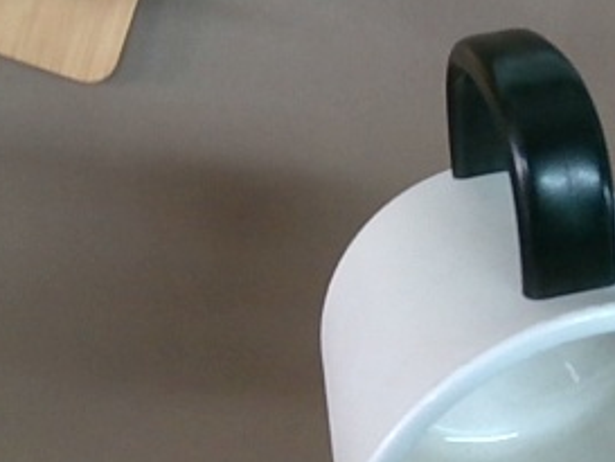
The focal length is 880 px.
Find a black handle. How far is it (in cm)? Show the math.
Position in the image: (523, 118)
Endpoints: (504, 32), (556, 295)
Span in pixels = √((556 − 504)² + (295 − 32)²) = 268 px
True span ≈ 4.5 cm
Distance from the camera = focal length × true span ÷ span in pixels = 880 × 4.5 ÷ 268 = 14.8 cm
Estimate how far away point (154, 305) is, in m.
0.46
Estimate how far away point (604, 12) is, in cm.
49.6
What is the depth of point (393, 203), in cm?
20.2
